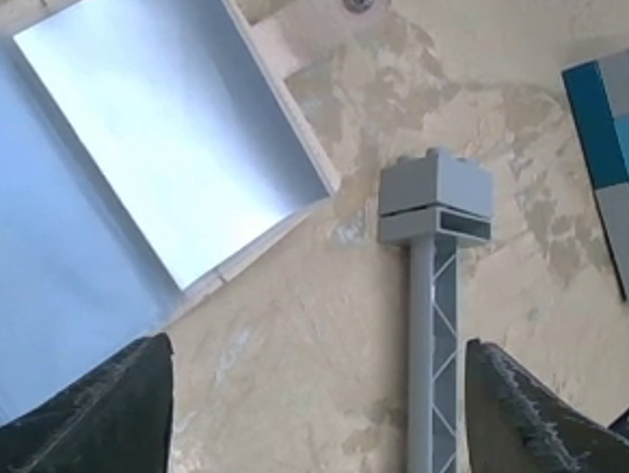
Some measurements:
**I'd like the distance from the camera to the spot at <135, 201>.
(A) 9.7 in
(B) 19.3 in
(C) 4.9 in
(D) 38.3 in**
A

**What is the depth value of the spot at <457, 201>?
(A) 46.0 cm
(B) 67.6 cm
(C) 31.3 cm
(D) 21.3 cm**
C

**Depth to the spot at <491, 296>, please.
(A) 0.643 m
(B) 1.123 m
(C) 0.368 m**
C

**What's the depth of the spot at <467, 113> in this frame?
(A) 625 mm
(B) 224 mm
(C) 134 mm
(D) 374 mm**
D

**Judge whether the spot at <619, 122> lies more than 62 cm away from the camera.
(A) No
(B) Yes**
A

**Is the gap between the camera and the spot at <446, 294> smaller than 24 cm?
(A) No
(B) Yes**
A

